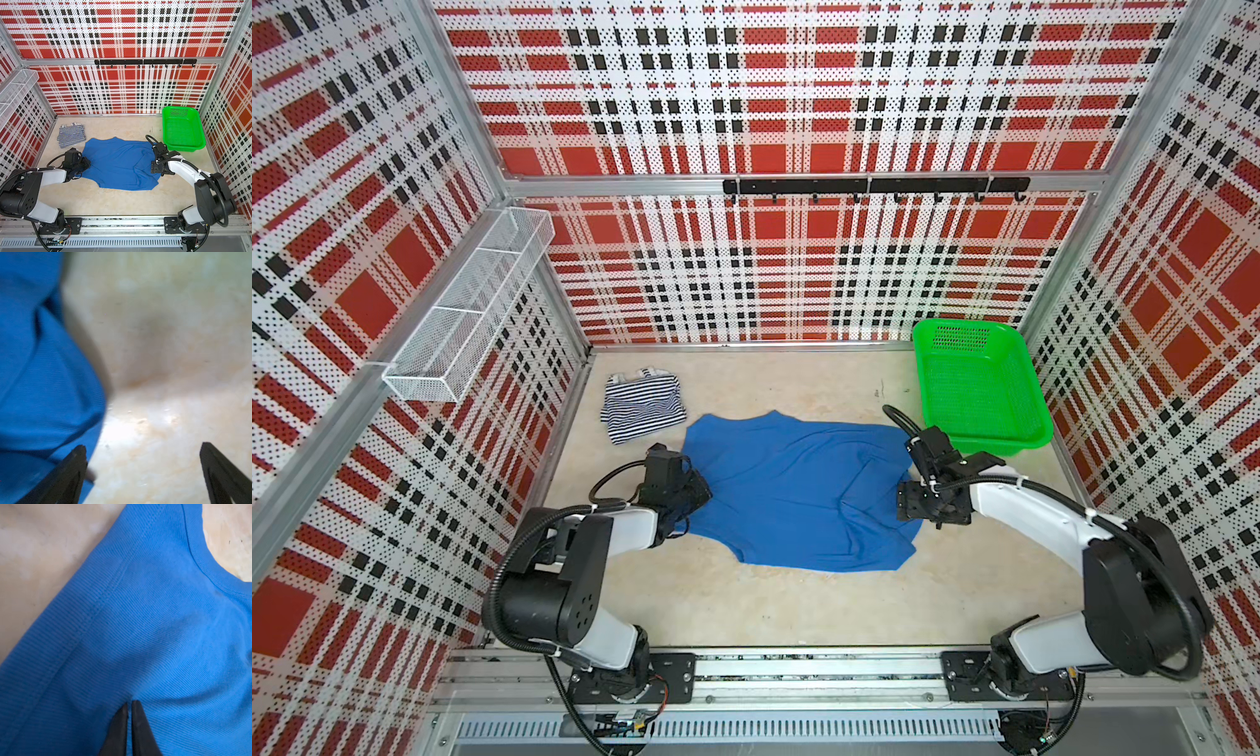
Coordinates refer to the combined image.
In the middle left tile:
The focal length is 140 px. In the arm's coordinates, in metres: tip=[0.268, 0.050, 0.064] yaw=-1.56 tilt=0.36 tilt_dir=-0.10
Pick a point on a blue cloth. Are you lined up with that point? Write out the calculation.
Blue cloth: at (5, 360)
Where the gripper would land: (139, 421)
Offset right in the image: about -0.114 m
Offset up in the image: about 0.058 m
Image right, in the arm's axes = (cos(yaw), sin(yaw)) = (cos(-1.56), sin(-1.56)) = (0.011, -1.000)
Image up, in the arm's axes = (-sin(yaw), cos(yaw)) = (1.000, 0.011)
Move = offset right * image right + offset up * image up = -0.114 * (0.011, -1.000) + 0.058 * (1.000, 0.011) = (0.057, 0.115) m
New position = tip + move = (0.268, 0.050) + (0.057, 0.115) = (0.325, 0.165) m
Distance to move = sqrt(0.057^2 + 0.115^2) = 0.128 m
Lined up (within 0.02 m)? 0.128 >= 0.02, so no
